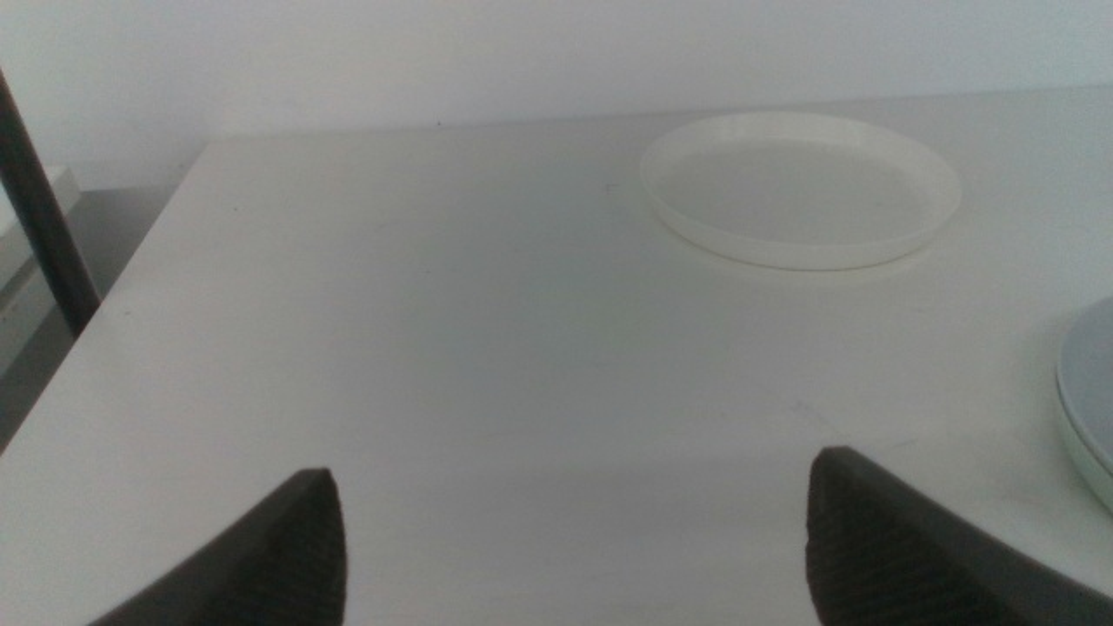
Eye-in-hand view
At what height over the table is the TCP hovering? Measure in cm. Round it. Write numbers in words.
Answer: Fourteen centimetres
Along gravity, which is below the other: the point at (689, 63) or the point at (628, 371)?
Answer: The point at (628, 371)
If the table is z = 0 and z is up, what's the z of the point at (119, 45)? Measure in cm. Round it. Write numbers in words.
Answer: Eight centimetres
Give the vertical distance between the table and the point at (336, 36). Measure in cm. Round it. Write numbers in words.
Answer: Eight centimetres
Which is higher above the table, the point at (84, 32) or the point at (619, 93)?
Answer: The point at (84, 32)
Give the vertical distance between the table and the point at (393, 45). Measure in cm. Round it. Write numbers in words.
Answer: Seven centimetres
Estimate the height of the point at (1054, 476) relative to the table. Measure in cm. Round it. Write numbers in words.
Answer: Zero centimetres
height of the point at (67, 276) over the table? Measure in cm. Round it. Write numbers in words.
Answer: Three centimetres
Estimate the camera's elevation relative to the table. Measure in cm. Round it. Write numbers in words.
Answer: Twenty-three centimetres
